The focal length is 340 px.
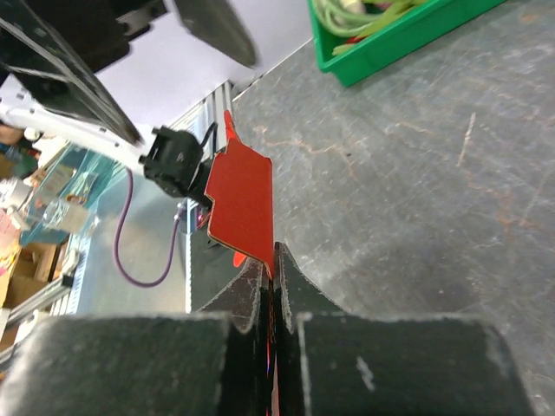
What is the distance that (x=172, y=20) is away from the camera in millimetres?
643

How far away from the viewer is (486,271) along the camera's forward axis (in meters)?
0.306

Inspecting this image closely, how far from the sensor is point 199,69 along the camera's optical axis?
736mm

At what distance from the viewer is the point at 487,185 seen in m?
0.337

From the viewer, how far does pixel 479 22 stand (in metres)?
0.427

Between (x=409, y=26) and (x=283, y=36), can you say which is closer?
(x=409, y=26)

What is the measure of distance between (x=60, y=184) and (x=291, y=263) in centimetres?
115.3

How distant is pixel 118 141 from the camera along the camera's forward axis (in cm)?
45.6

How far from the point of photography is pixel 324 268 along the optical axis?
408mm

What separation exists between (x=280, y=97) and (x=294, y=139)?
0.395 ft

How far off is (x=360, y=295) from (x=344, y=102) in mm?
291

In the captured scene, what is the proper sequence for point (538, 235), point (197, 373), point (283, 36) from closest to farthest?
point (197, 373)
point (538, 235)
point (283, 36)

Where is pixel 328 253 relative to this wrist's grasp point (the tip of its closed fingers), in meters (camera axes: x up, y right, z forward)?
(-0.037, 0.066, 0.265)

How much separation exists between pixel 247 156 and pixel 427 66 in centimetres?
39.9

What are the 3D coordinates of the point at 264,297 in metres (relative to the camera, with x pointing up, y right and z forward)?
(-0.024, -0.003, 0.090)

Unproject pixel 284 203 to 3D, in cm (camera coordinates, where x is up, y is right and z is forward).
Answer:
(0.8, 1.2, 49.6)

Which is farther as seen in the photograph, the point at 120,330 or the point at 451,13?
the point at 451,13

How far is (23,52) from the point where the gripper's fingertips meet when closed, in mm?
146

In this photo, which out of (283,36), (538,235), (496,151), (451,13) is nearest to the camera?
(538,235)

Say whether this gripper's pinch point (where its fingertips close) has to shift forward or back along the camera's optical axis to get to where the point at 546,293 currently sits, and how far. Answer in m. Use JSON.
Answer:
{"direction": "forward", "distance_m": 0.125}

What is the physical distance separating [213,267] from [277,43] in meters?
0.485

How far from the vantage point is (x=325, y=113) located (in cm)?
52.4

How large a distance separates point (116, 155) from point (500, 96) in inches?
18.85

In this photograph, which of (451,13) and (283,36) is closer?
(451,13)

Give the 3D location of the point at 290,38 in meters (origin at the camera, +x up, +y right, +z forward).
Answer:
(0.349, 0.031, 0.693)

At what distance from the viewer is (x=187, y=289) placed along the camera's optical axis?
0.535m

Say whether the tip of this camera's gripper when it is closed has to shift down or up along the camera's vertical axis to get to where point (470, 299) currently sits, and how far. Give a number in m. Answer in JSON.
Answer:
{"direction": "down", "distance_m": 0.064}
